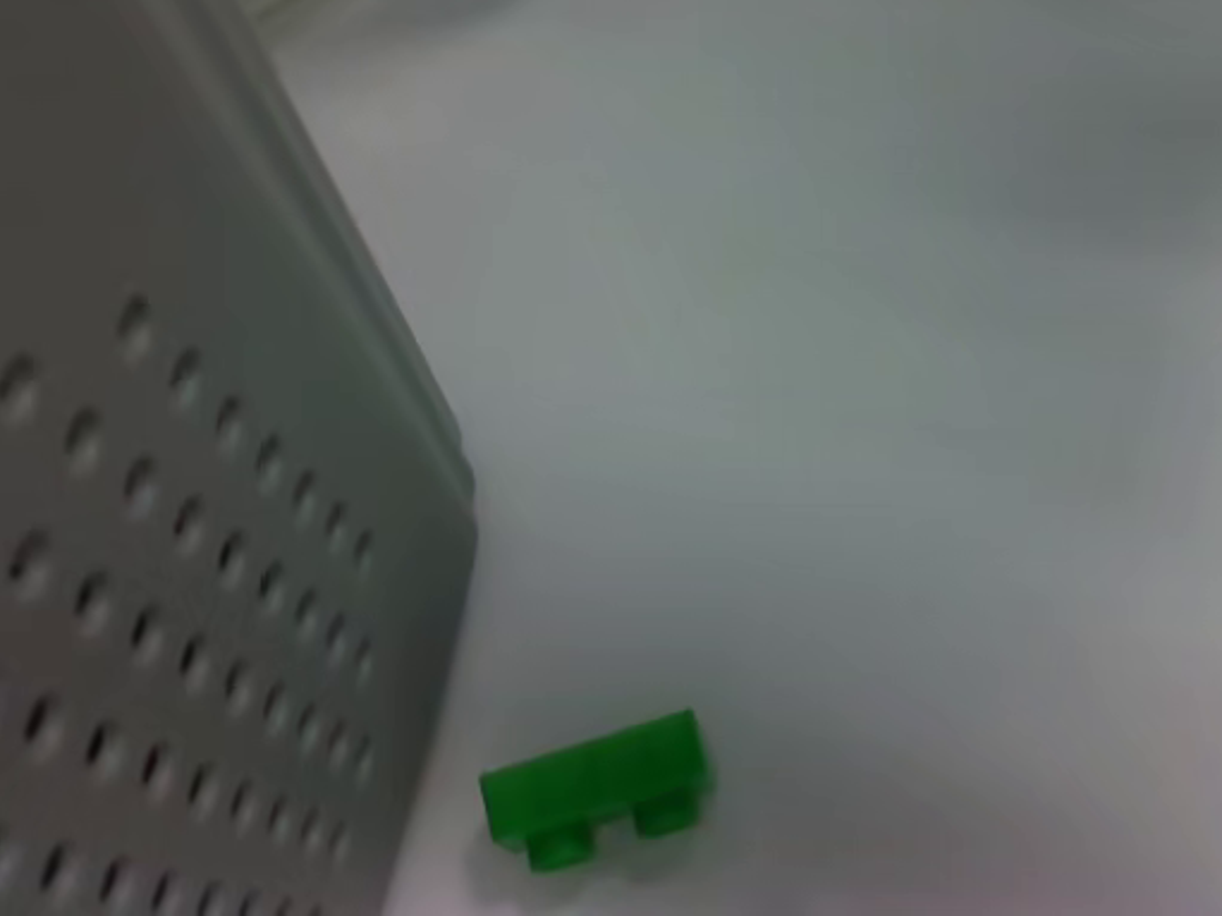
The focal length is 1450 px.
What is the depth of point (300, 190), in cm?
14.8
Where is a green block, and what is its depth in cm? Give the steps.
Position in the image: (644, 771)
Opposite edges: (492, 831), (706, 763)
Size in pixels = √((706 − 492)² + (831 − 763)²) = 225 px
Physical size ≈ 3.1 cm
Depth = focal length × physical size ÷ size in pixels = 1450 × 3.1 ÷ 225 = 20.0 cm
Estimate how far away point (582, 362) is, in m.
0.248
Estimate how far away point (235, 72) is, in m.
0.133
